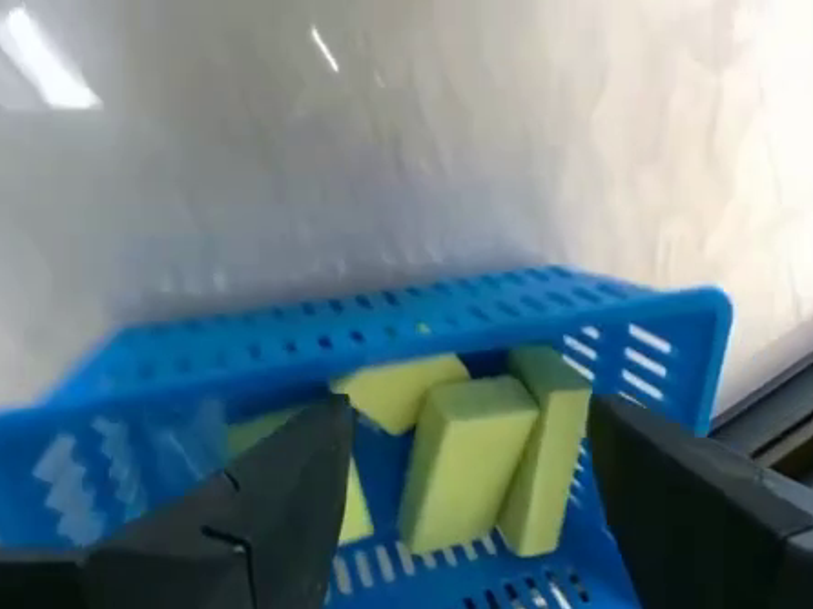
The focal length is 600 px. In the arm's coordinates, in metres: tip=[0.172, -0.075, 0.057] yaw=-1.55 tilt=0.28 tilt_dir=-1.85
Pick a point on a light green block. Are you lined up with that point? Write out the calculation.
Light green block: at (478, 416)
Spot straight below the gripper: (413, 307)
Error right in the image ~ 0.014 m
Error up in the image ~ -0.027 m
Image right, in the arm's axes = (cos(yaw), sin(yaw)) = (cos(-1.55), sin(-1.55)) = (0.021, -1.000)
Image up, in the arm's axes = (-sin(yaw), cos(yaw)) = (1.000, 0.021)
Move = error right * image right + error up * image up = 0.014 * (0.021, -1.000) + (-0.027) * (1.000, 0.021) = (-0.027, -0.015) m
Target = tip + move = (0.172, -0.075) + (-0.027, -0.015) = (0.145, -0.090) m
Distance to move = sqrt((-0.027)**2 + (-0.015)**2) = 0.031 m
Lined up (within 0.02 m)? 0.031 >= 0.02, so no
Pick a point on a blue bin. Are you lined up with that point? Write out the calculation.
Blue bin: at (77, 462)
Spot straight below the gripper: (413, 307)
Error right in the image ~ -0.078 m
Error up in the image ~ -0.014 m
Image right, in the arm's axes = (cos(yaw), sin(yaw)) = (cos(-1.55), sin(-1.55)) = (0.021, -1.000)
Image up, in the arm's axes = (-sin(yaw), cos(yaw)) = (1.000, 0.021)
Move = error right * image right + error up * image up = -0.078 * (0.021, -1.000) + (-0.014) * (1.000, 0.021) = (-0.016, 0.078) m
Target = tip + move = (0.172, -0.075) + (-0.016, 0.078) = (0.156, 0.003) m
Distance to move = sqrt((-0.016)**2 + 0.078**2) = 0.080 m
Lined up (within 0.02 m)? 0.080 >= 0.02, so no
